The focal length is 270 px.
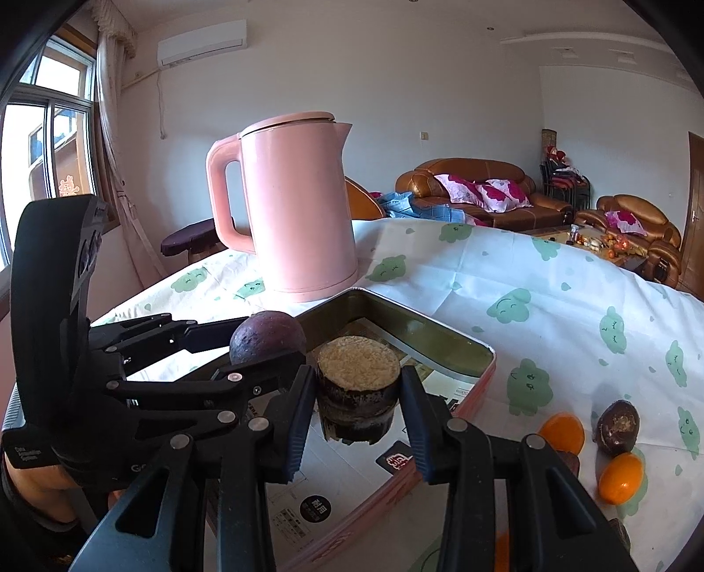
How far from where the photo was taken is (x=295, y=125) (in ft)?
0.788

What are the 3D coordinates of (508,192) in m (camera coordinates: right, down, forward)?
(1.607, -1.163, 2.337)

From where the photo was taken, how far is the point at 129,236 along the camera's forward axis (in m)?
1.527

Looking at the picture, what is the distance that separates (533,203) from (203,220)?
11.547 feet

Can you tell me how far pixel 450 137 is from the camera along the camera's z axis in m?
2.504

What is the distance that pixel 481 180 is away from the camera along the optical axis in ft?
8.119

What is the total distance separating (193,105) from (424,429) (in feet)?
8.673

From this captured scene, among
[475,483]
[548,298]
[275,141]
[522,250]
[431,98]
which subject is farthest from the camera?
[431,98]

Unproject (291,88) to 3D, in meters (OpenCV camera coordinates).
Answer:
(-0.567, -1.895, 1.773)

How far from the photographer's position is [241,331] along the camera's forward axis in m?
0.150

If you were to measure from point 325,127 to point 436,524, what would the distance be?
365 mm

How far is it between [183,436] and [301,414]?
0.042 m

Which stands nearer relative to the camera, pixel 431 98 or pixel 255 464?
pixel 255 464

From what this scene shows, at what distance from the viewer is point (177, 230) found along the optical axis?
1968mm

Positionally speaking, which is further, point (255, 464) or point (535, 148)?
point (535, 148)

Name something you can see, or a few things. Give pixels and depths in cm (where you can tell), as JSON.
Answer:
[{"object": "brown fruit", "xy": [615, 427]}, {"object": "tin", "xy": [440, 338], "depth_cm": 20.5}]

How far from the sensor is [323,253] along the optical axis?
319mm

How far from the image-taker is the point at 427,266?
353mm
